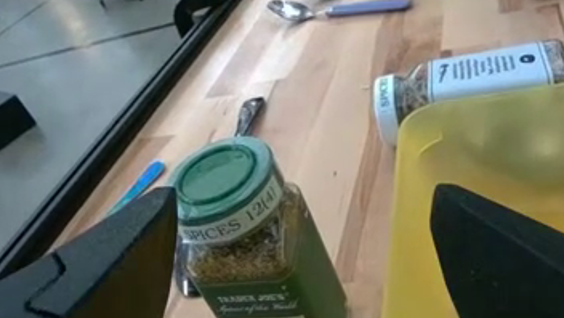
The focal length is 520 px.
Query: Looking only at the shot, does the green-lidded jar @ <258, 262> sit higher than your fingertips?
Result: No.
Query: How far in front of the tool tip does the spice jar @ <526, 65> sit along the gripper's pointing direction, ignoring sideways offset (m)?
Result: 0.180 meters.
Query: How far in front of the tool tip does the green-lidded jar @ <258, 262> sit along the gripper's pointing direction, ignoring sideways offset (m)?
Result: 0.066 meters.
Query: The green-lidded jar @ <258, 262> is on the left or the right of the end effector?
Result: Should be left.
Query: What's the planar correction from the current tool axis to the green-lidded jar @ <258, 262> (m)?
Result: Move the gripper 0.010 meters left and 0.062 meters down.
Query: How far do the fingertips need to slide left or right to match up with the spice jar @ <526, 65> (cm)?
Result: Approximately 13.6 centimeters right.
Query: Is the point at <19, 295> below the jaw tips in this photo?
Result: Yes.
